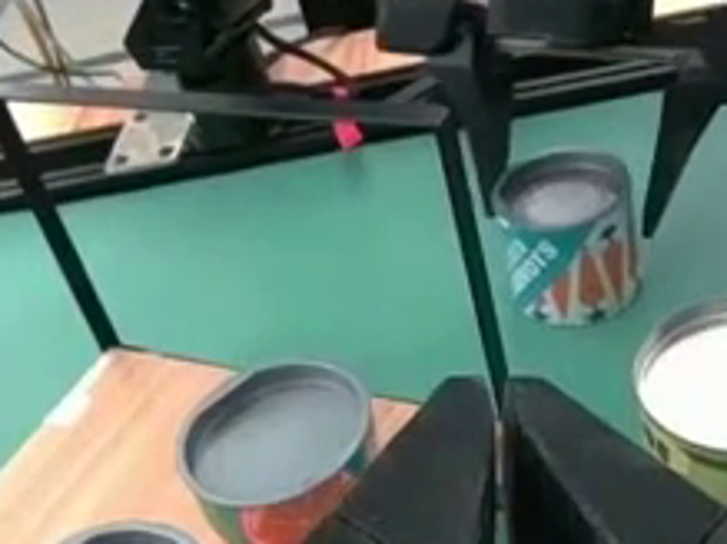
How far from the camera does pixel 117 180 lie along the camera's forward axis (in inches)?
27.33

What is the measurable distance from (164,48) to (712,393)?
1.350ft

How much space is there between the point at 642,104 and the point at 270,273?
236 millimetres

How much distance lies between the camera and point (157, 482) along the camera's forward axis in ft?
1.386

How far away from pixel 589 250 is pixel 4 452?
294 millimetres

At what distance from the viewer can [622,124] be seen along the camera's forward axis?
1.999 ft

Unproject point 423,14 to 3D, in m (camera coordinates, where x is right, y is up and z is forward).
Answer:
(0.027, 0.116, 0.480)

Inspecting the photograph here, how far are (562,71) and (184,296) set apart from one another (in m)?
0.267

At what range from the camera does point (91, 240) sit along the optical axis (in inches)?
25.75

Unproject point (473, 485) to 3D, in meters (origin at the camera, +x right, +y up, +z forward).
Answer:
(0.008, -0.016, 0.080)

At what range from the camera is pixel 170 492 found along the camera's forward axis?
1.363 ft

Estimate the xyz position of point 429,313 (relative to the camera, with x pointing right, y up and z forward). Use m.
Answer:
(0.033, -0.020, 0.527)

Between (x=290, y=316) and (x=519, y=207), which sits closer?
(x=519, y=207)

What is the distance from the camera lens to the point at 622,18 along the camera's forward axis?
0.425m

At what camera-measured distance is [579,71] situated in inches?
25.52

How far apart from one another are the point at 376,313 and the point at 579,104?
197 mm

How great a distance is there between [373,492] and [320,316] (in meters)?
0.468

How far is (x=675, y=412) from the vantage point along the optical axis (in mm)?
317

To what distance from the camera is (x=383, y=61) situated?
29.13 inches
